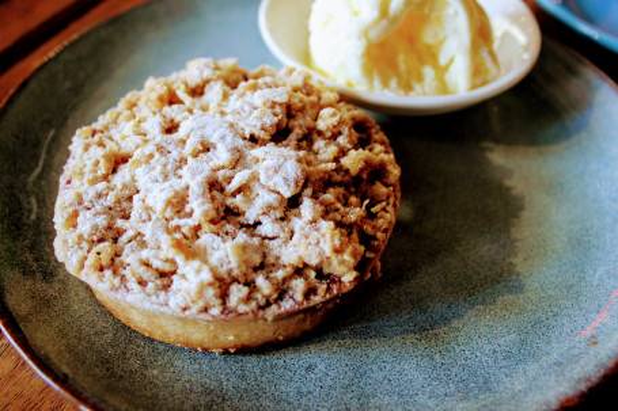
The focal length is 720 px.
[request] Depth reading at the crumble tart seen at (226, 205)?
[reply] About 21.3 cm.
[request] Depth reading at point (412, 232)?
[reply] About 26.3 cm.
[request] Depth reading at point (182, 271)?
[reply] About 20.2 cm.
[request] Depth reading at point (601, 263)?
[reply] About 24.6 cm.
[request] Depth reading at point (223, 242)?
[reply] About 20.7 cm.
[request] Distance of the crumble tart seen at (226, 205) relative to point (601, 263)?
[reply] About 13.1 cm.
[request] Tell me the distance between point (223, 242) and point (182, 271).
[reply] About 1.4 cm.
